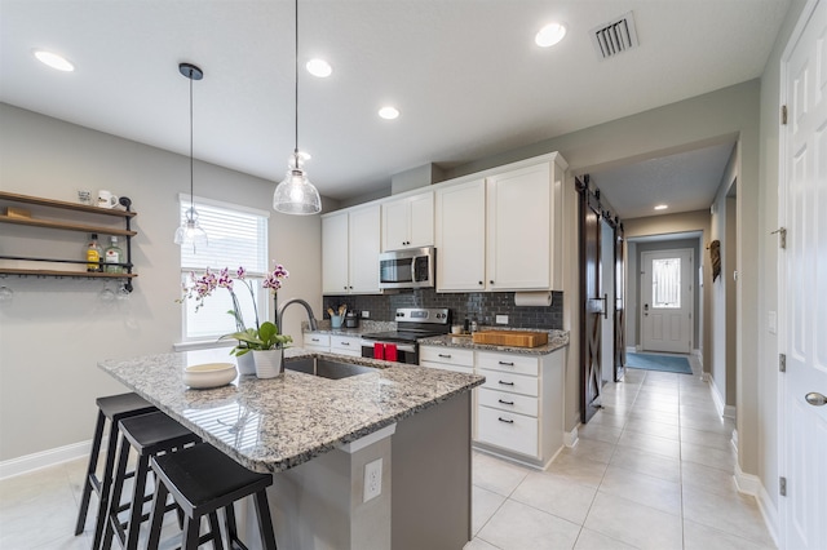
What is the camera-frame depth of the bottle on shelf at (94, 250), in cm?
279.1
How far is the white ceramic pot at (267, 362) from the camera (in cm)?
161.0
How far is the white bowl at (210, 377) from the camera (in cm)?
144.6
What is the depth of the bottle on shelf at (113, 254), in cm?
290.2
